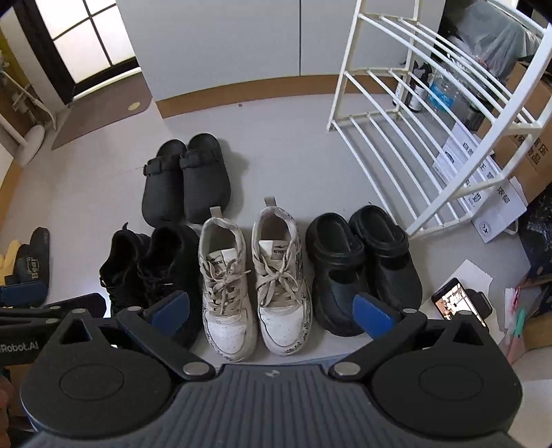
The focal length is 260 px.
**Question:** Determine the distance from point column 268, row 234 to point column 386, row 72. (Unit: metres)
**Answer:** Roughly 0.550 m.

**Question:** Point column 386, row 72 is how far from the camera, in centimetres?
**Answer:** That's 55.3 cm.

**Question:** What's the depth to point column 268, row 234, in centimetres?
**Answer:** The depth is 52.1 cm.

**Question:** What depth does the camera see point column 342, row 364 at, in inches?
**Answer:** 2.4 in.

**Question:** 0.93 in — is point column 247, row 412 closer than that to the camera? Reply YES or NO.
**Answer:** NO

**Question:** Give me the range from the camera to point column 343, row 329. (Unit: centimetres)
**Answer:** Roughly 43.7 cm.

